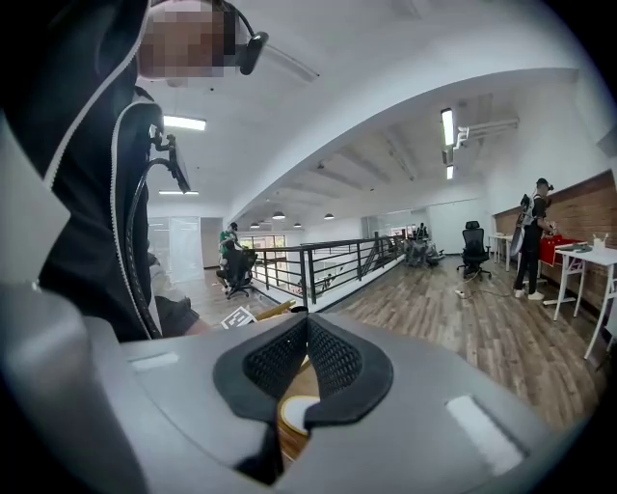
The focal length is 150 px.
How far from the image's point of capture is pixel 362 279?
123.37 inches

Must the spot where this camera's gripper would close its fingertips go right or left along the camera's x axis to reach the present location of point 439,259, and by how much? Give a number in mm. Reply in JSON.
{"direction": "right", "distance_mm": 3789}

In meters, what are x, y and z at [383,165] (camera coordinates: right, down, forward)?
(2.513, -2.541, 4.322)

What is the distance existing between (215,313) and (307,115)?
3340 millimetres

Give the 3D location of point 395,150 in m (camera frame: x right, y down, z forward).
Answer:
(2.405, -2.483, 3.325)

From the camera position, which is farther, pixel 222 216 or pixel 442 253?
pixel 222 216

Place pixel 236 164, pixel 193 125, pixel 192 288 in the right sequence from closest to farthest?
pixel 193 125, pixel 192 288, pixel 236 164

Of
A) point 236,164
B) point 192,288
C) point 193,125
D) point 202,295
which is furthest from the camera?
point 236,164

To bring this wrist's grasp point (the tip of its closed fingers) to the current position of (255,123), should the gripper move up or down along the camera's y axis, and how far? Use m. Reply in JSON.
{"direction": "up", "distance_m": 2.465}

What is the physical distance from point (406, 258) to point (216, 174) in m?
6.835

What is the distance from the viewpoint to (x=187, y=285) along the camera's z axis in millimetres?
3621

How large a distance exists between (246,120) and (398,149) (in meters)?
3.889

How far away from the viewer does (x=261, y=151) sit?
109.88 inches

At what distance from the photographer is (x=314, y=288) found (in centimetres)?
210.1

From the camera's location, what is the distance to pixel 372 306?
6.542ft

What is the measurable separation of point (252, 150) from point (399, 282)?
15.339 ft

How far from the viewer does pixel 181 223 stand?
414.4 cm

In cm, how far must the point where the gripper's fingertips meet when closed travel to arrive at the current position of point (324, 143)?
177.7

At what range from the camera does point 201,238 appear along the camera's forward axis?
15.217 feet

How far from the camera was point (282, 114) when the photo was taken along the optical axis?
211.0 centimetres

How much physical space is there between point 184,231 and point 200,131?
11.465ft

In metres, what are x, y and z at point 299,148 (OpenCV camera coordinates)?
(-0.140, -1.275, 1.815)

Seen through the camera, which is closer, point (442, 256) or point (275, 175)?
point (275, 175)

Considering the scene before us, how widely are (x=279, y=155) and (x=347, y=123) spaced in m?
1.396

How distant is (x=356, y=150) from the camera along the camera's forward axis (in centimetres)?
357.0

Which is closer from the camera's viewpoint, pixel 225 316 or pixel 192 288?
pixel 225 316

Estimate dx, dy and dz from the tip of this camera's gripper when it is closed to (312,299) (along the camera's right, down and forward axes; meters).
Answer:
(0.059, 0.852, 2.003)
